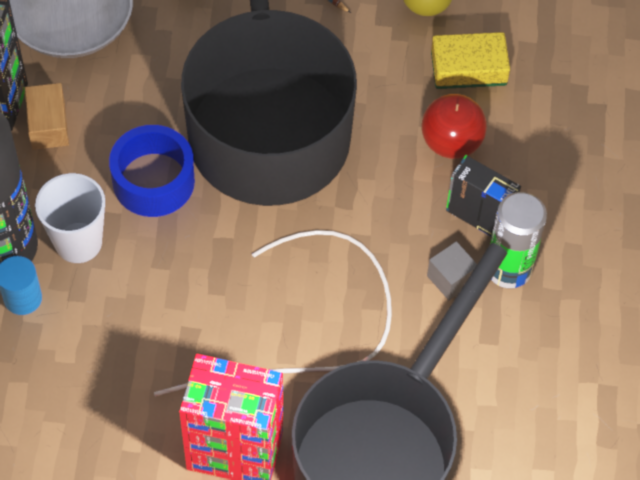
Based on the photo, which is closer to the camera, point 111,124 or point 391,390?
point 391,390

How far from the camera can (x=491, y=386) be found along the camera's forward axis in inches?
76.78

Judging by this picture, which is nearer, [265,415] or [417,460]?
[265,415]

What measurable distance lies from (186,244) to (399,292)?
25.1cm

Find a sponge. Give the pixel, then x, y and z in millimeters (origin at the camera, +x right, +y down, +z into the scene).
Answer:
[470,60], at (181, -216, 2121)

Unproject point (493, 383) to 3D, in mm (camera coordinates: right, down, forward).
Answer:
(192, 159, 1952)

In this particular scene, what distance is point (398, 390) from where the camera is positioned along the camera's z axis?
1901mm

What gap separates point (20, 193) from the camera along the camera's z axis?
6.233 ft

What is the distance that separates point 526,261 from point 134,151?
0.478m

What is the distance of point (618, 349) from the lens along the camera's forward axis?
6.480 ft

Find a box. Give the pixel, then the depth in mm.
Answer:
[232, 419], 1753 mm

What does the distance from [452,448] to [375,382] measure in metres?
0.125

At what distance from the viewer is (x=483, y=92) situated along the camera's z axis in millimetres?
2139

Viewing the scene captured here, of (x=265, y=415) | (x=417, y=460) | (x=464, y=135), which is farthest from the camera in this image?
(x=464, y=135)

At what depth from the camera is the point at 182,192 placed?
202.9cm

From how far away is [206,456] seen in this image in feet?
6.060

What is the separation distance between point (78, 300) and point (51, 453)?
18.6 cm

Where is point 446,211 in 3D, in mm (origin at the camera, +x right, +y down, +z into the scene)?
(148, -33, 2057)

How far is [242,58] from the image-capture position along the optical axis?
6.945ft
